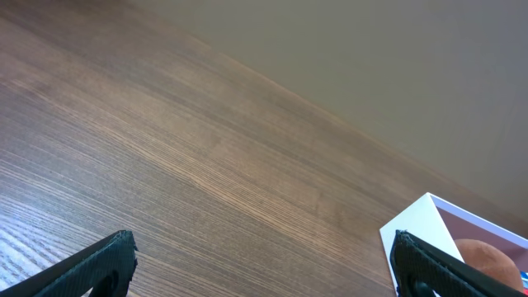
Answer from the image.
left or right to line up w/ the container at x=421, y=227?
right

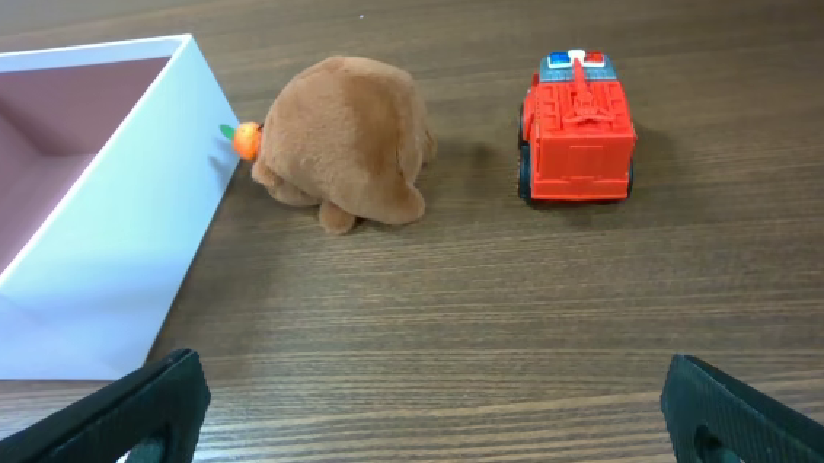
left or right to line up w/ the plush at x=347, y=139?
left

